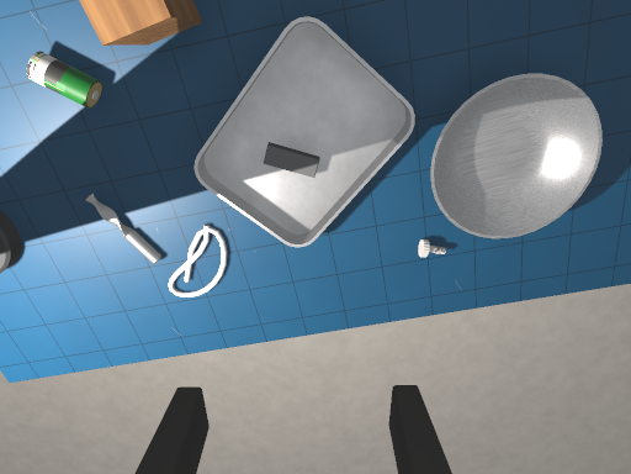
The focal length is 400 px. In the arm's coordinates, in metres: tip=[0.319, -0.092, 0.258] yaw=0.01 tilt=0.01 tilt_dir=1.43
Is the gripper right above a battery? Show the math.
Battery: pixel (64, 79)
Spot straight below the gripper: (310, 141)
Error right in the image: about -0.206 m
Error up in the image: about 0.061 m
Image right, in the arm's axes = (cos(yaw), sin(yaw)) = (cos(0.01), sin(0.01)) = (1.000, 0.010)
Image up, in the arm's axes = (-sin(yaw), cos(yaw)) = (-0.010, 1.000)
Move = error right * image right + error up * image up = -0.206 * (1.000, 0.010) + 0.061 * (-0.010, 1.000) = (-0.207, 0.059) m
Target = tip + move = (0.319, -0.092) + (-0.207, 0.059) = (0.112, -0.033) m
Distance to move = sqrt((-0.207)^2 + 0.059^2) = 0.215 m
Lined up (within 0.02 m)? 0.215 >= 0.02, so no
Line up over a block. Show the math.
Block: pixel (291, 159)
Spot straight below the gripper: (310, 141)
Error right in the image: about -0.018 m
Error up in the image: about -0.014 m
Image right, in the arm's axes = (cos(yaw), sin(yaw)) = (cos(0.01), sin(0.01)) = (1.000, 0.010)
Image up, in the arm's axes = (-sin(yaw), cos(yaw)) = (-0.010, 1.000)
Move = error right * image right + error up * image up = -0.018 * (1.000, 0.010) + (-0.014) * (-0.010, 1.000) = (-0.018, -0.014) m
Target = tip + move = (0.319, -0.092) + (-0.018, -0.014) = (0.301, -0.106) m
Distance to move = sqrt((-0.018)^2 + (-0.014)^2) = 0.023 m
Lined up before the move (within 0.02 m)? 0.023 >= 0.02, so no
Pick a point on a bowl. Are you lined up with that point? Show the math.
Bowl: pixel (517, 156)
Spot straight below the gripper: (310, 141)
Error right in the image: about 0.200 m
Error up in the image: about -0.017 m
Image right, in the arm's axes = (cos(yaw), sin(yaw)) = (cos(0.01), sin(0.01)) = (1.000, 0.010)
Image up, in the arm's axes = (-sin(yaw), cos(yaw)) = (-0.010, 1.000)
Move = error right * image right + error up * image up = 0.200 * (1.000, 0.010) + (-0.017) * (-0.010, 1.000) = (0.200, -0.015) m
Target = tip + move = (0.319, -0.092) + (0.200, -0.015) = (0.519, -0.107) m
Distance to move = sqrt(0.200^2 + (-0.015)^2) = 0.201 m
Lined up (within 0.02 m)? 0.201 >= 0.02, so no
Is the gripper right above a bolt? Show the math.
Bolt: pixel (427, 248)
Spot straight below the gripper: (310, 141)
Error right in the image: about 0.119 m
Error up in the image: about -0.110 m
Image right, in the arm's axes = (cos(yaw), sin(yaw)) = (cos(0.01), sin(0.01)) = (1.000, 0.010)
Image up, in the arm's axes = (-sin(yaw), cos(yaw)) = (-0.010, 1.000)
Move = error right * image right + error up * image up = 0.119 * (1.000, 0.010) + (-0.110) * (-0.010, 1.000) = (0.120, -0.109) m
Target = tip + move = (0.319, -0.092) + (0.120, -0.109) = (0.439, -0.201) m
Distance to move = sqrt(0.120^2 + (-0.109)^2) = 0.162 m
Lined up (within 0.02 m)? 0.162 >= 0.02, so no
